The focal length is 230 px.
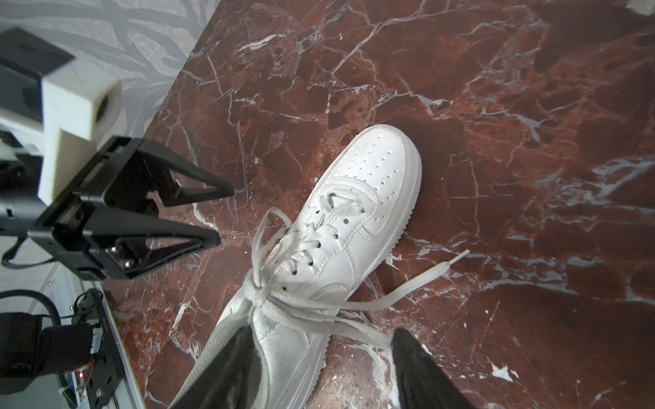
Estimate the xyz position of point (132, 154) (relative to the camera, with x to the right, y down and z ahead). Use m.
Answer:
(-0.153, -0.039, 0.189)

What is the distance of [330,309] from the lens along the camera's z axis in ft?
0.557

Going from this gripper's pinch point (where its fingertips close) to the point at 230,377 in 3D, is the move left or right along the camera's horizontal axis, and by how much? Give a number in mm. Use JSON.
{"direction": "left", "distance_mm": 26}

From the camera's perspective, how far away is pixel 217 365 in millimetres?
72

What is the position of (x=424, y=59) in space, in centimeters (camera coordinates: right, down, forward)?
(11.7, -15.4, 25.7)

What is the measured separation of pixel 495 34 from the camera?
0.229 meters

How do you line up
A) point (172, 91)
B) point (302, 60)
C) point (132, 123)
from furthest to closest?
point (132, 123) > point (172, 91) > point (302, 60)

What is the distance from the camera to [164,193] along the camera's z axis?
22.6cm

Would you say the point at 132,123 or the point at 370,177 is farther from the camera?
the point at 132,123

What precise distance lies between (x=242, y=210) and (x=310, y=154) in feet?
0.397

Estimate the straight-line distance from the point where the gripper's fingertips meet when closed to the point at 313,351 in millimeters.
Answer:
104

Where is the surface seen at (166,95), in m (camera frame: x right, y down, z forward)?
(-0.352, -0.240, 0.533)

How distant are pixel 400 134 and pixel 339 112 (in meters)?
0.118

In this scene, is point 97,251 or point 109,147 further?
point 109,147

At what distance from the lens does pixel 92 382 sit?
36.2 cm

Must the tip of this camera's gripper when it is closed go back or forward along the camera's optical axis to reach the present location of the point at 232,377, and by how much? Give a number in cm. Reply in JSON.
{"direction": "back", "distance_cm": 2.1}

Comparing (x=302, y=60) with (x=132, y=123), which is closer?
(x=302, y=60)

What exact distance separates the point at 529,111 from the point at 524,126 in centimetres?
1.4

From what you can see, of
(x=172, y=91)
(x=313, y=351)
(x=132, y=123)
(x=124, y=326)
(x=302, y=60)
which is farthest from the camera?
(x=132, y=123)

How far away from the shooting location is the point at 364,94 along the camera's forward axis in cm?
28.1

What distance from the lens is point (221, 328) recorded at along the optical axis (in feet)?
0.575

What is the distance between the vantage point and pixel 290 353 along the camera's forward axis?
0.155m

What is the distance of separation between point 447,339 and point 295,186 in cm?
21.1

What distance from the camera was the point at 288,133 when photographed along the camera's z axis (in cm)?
32.2

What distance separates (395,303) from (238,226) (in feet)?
0.723

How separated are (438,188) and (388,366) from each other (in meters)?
0.154

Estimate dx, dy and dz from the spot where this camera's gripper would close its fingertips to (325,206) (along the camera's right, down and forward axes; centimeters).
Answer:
(0.6, -5.0, 9.0)
